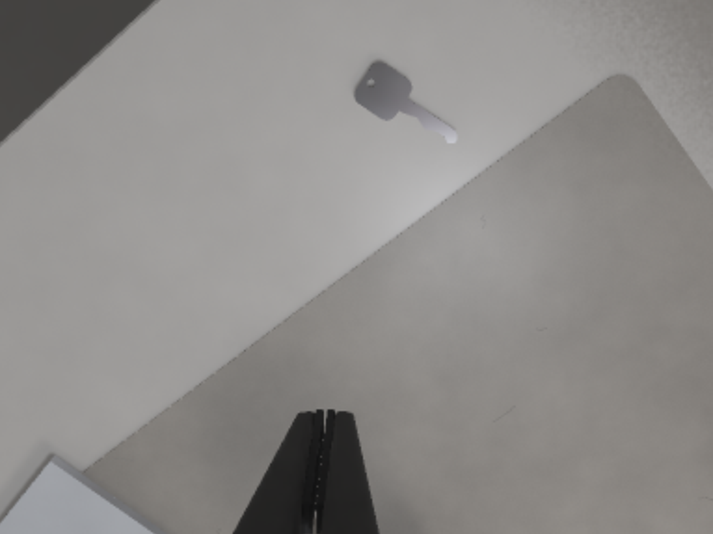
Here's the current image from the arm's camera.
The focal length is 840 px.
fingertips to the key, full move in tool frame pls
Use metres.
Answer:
0.022 to the right; 0.049 up; 0.273 forward
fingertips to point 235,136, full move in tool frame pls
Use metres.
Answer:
0.060 to the left; 0.030 up; 0.277 forward
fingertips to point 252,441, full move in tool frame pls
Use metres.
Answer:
0.057 to the left; 0.142 down; 0.281 forward
